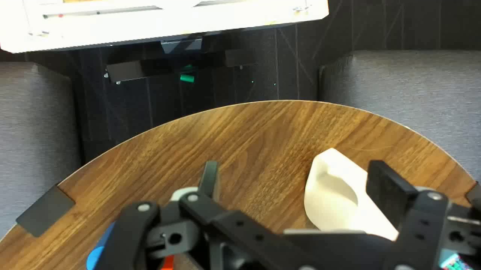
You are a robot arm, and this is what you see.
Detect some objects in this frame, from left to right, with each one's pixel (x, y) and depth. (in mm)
1. gray upholstered chair: [39, 142], 811 mm
2. green plastic object: [189, 78], 1342 mm
3. gray upholstered chair: [436, 95], 1153 mm

